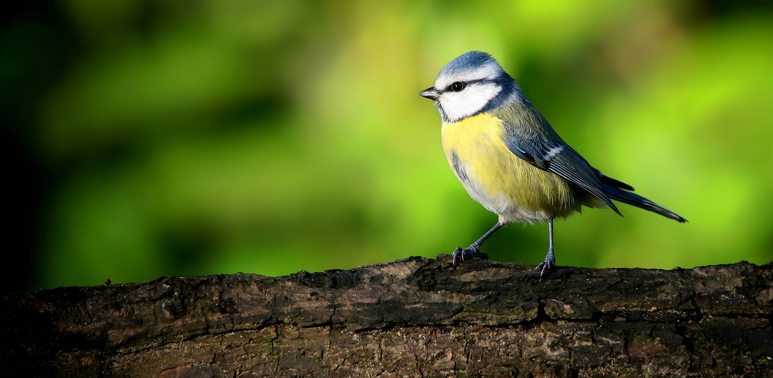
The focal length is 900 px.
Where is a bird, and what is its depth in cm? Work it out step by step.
Position in the image: (516, 155)
Edges: (435, 79), (685, 220)
Size in pixels = √((685 − 435)² + (220 − 79)²) = 287 px
Actual size ≈ 9.4 cm
Distance = focal length × actual size / size in pixels = 900 × 9.4 / 287 = 29.5 cm
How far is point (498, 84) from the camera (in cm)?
30.5
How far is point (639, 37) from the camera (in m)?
0.321
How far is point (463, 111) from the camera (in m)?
0.301
